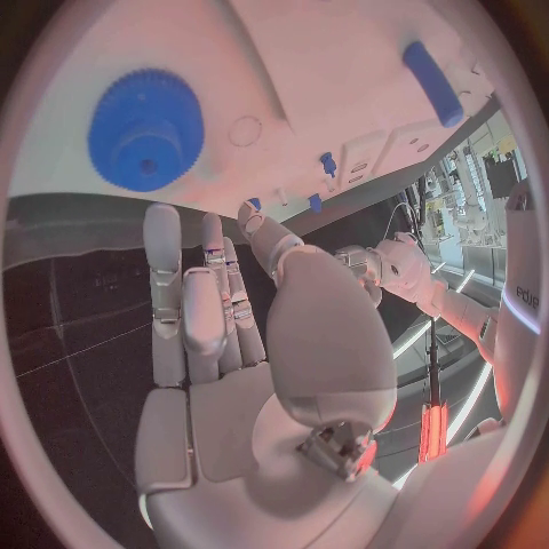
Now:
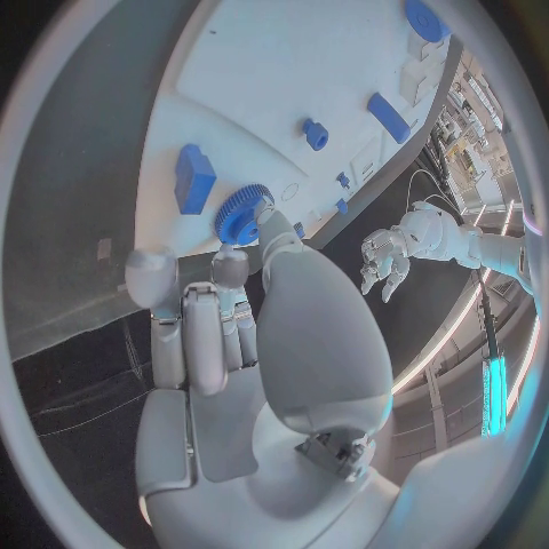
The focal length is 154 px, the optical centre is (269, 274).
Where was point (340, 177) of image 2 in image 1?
[325, 158]
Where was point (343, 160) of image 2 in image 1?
[339, 135]
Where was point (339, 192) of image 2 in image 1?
[317, 182]
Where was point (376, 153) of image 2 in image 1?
[376, 155]
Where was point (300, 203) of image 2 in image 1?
[263, 166]
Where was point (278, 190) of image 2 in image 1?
[228, 118]
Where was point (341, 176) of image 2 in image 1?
[327, 157]
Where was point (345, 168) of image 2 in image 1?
[336, 150]
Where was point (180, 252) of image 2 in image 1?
[58, 181]
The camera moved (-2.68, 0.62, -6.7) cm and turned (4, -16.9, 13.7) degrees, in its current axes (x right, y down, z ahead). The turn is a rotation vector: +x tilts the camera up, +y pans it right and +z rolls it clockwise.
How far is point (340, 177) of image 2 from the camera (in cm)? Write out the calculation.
Same point in image 1: (325, 158)
Lens distortion: too large to triangulate
Estimated depth ≈ 19.6 cm
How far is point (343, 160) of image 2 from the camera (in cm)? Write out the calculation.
Same point in image 1: (339, 135)
Lens distortion: too large to triangulate
Estimated depth ≈ 16.7 cm
